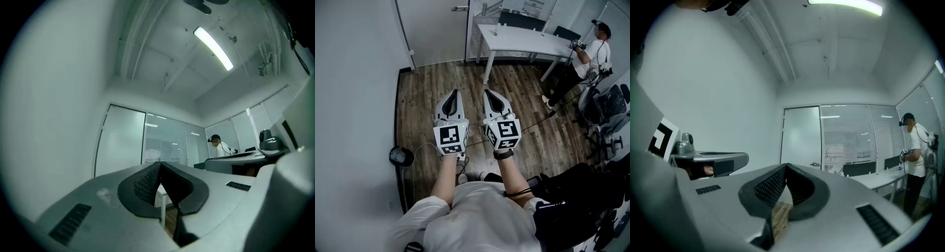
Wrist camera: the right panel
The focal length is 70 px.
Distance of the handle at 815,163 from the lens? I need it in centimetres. It's 139.8 centimetres away.
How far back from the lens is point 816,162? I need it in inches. I'd say 55.1 inches.
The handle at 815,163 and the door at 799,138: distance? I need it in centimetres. 65.6 centimetres
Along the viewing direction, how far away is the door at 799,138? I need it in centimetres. Looks like 165.7 centimetres.
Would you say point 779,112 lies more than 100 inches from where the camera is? nope
